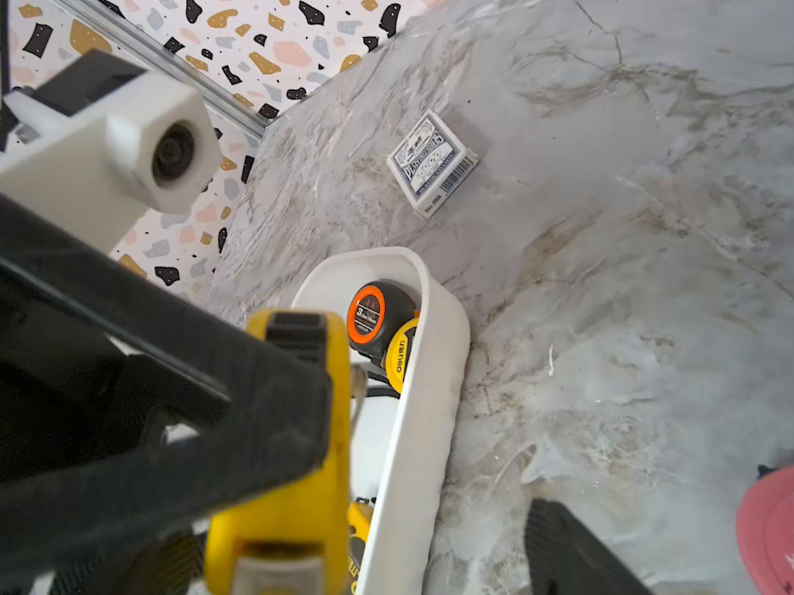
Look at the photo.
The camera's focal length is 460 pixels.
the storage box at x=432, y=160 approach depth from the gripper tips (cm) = 34.6
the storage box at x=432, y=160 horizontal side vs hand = right
